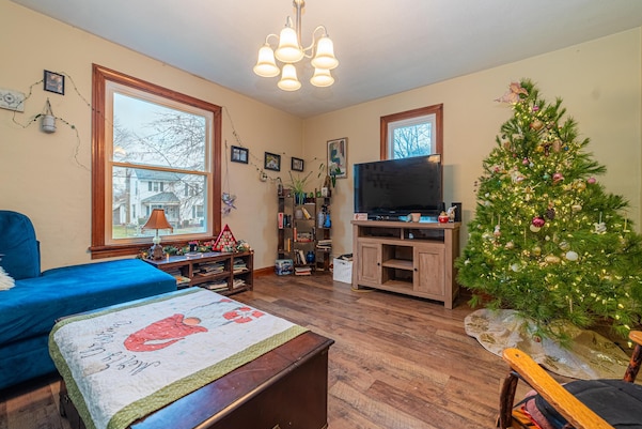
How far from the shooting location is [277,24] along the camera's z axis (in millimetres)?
2233

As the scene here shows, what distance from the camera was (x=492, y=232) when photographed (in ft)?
6.81

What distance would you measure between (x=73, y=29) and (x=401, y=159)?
11.1 ft

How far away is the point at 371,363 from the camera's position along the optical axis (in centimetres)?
174

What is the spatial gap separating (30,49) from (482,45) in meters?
3.89

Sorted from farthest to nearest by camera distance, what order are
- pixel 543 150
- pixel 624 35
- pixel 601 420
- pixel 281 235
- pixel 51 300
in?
pixel 281 235 > pixel 624 35 > pixel 543 150 > pixel 51 300 > pixel 601 420

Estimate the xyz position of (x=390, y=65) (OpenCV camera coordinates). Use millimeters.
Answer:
(755, -1608, 2866)

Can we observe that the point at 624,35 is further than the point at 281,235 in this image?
No

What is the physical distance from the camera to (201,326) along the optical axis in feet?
3.77

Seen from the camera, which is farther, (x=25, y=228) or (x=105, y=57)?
(x=105, y=57)

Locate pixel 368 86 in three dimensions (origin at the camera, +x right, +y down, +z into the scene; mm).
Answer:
(599, -1622, 3356)

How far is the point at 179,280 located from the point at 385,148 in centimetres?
296

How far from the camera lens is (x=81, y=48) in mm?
2406

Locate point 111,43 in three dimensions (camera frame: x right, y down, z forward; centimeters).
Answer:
(-199, -163, 257)

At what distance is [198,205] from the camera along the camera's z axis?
10.9 ft

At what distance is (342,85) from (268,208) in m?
2.00

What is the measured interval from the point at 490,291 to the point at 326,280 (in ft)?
6.70

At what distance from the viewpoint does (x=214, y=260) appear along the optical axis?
2.99m

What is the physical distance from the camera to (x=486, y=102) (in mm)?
2928

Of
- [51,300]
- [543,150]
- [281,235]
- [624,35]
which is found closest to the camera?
[51,300]

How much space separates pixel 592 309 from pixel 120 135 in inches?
163

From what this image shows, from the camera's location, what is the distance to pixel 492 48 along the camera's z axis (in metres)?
2.53

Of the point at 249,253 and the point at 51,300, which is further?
the point at 249,253
